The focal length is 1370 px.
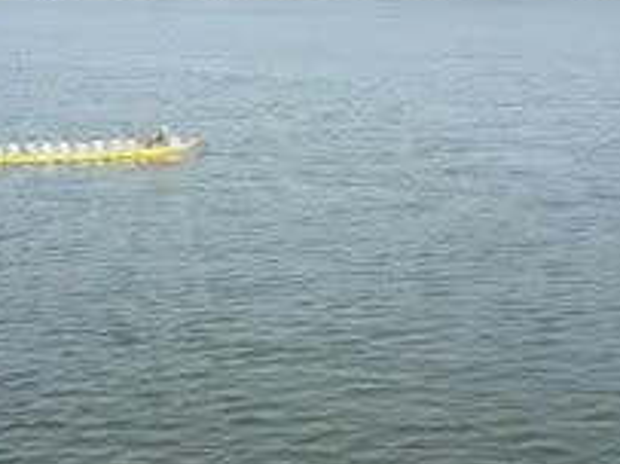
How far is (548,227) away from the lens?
53.7 m

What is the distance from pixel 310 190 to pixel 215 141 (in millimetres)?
18269

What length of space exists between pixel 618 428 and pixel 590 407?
1476mm

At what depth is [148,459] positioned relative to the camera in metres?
29.3

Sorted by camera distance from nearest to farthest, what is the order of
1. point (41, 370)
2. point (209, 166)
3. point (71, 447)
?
point (71, 447), point (41, 370), point (209, 166)

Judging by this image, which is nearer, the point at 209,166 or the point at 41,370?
the point at 41,370

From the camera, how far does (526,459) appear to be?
97.0 ft

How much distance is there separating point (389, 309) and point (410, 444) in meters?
11.5

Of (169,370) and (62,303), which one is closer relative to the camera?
(169,370)

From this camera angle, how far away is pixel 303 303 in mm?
42290

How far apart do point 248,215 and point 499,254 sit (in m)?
12.5

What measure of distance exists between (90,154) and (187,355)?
35.1 meters

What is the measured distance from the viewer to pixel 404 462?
29350mm

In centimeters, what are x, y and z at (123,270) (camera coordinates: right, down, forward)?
(-642, 132, 4707)

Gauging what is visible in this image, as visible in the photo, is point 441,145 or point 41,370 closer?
point 41,370

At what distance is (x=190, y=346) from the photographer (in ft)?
124

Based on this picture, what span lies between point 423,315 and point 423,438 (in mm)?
10401

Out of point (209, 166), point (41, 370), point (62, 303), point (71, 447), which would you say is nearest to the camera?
point (71, 447)

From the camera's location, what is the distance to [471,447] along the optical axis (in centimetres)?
3027

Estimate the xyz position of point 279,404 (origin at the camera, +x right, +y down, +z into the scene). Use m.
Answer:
(-0.74, 4.16, 32.94)

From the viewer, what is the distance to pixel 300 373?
3526 cm

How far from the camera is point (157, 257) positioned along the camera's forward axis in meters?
48.9

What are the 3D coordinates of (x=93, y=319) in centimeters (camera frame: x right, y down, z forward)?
(-648, 260, 4073)
